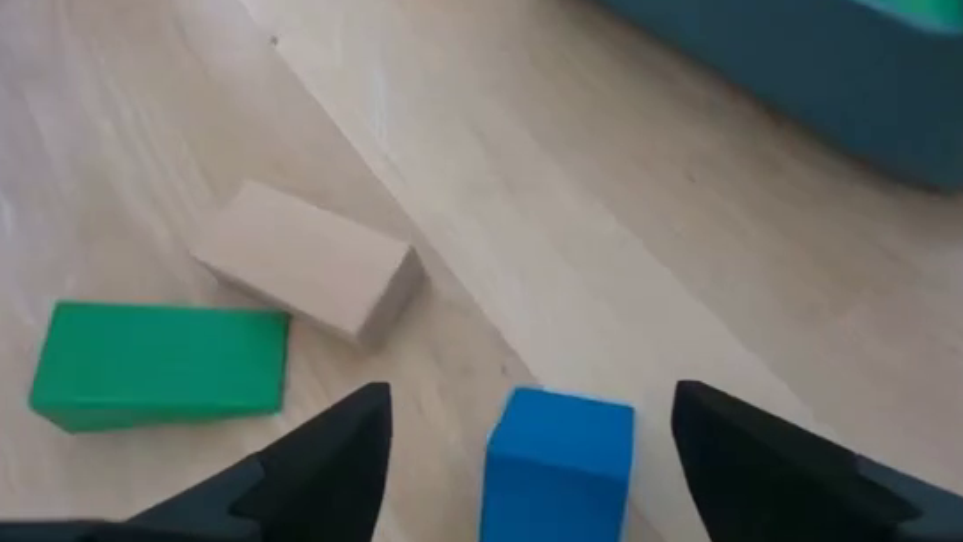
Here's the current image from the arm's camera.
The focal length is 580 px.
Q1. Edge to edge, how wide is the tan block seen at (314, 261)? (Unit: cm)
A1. 3.0 cm

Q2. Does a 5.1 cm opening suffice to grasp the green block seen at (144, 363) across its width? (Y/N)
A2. Y

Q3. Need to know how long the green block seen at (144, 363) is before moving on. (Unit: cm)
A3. 5.9 cm

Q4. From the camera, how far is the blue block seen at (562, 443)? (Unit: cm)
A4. 11.6 cm

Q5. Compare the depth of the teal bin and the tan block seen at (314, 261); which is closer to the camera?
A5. the teal bin

